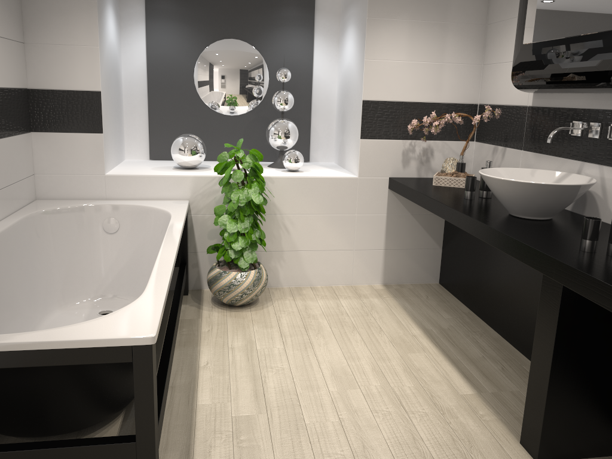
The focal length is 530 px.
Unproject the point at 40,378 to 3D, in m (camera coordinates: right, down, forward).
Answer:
(-0.90, 0.56, 1.79)

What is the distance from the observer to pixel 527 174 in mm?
2967

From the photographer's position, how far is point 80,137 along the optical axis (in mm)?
3539

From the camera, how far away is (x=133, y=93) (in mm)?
4330

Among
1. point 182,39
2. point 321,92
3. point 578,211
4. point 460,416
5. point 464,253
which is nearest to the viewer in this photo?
point 460,416

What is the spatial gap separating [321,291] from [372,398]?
1.43m

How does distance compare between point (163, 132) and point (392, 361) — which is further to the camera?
point (163, 132)

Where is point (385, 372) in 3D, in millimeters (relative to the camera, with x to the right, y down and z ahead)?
(423, 852, 2810)

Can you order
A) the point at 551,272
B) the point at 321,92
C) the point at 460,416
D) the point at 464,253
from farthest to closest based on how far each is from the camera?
the point at 321,92, the point at 464,253, the point at 460,416, the point at 551,272

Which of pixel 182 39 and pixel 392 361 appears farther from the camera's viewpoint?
pixel 182 39

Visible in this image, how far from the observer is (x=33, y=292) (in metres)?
3.11

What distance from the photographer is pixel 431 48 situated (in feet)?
12.5

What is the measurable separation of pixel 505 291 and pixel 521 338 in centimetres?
30

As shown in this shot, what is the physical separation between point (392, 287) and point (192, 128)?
82.4 inches

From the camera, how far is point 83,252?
11.5 ft

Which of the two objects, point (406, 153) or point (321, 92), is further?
point (321, 92)

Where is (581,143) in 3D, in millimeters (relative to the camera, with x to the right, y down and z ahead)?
(1477, -367, 2843)

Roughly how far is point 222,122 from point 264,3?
3.35ft

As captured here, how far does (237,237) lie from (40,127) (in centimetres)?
149

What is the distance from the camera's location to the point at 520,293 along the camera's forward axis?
3089mm

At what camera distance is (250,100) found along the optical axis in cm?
444

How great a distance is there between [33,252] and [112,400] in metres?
1.43

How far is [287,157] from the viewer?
400 cm
